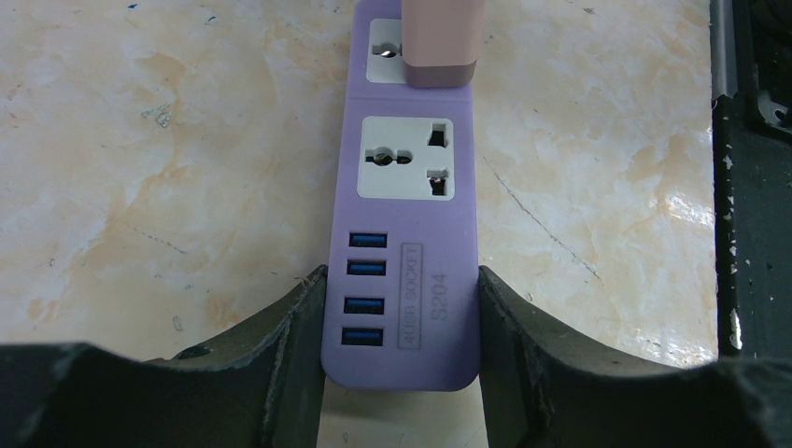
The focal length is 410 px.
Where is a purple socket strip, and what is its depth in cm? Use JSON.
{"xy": [411, 336], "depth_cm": 12.3}
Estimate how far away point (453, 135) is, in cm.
14.8
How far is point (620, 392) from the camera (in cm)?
4.9
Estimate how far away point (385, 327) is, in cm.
12.4
